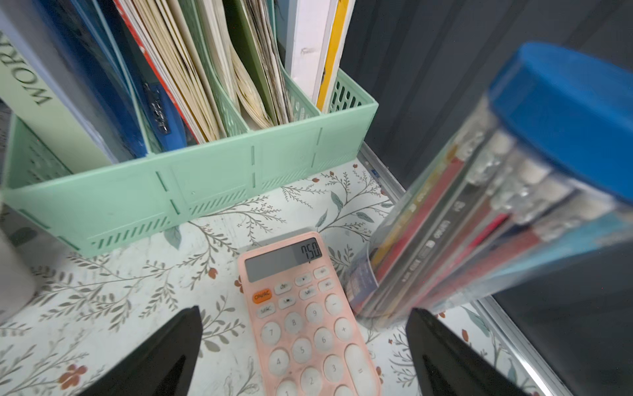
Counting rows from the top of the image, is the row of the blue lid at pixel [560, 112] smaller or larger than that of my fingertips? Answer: The row number is smaller for the blue lid at pixel [560, 112].
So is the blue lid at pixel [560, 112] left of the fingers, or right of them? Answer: Right for the blue lid at pixel [560, 112].
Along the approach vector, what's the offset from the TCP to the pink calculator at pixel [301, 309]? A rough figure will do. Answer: Close to 76 millimetres.
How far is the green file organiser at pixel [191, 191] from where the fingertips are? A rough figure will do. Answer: The green file organiser at pixel [191, 191] is 174 millimetres away.
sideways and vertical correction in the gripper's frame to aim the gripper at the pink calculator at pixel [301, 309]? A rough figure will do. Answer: To center the pink calculator at pixel [301, 309] on the tool axis, the gripper moves 7 millimetres to the left and 90 millimetres down.
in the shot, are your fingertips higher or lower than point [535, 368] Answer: In the shot, the fingertips appear higher than point [535, 368].
